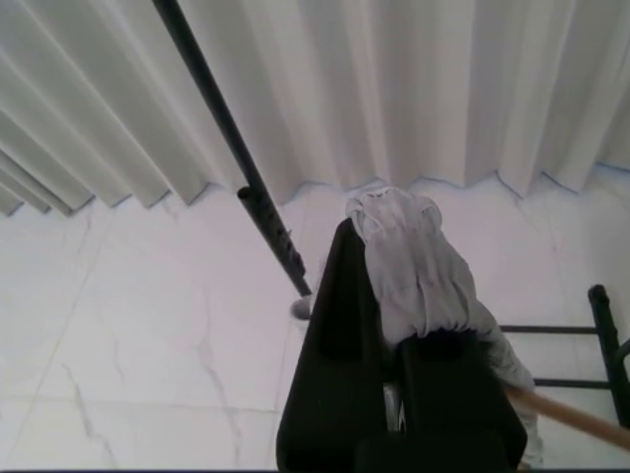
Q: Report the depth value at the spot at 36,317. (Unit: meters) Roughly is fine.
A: 1.6 m
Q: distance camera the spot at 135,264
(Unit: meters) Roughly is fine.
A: 1.6 m
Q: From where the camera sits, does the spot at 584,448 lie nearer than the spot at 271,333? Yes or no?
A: yes
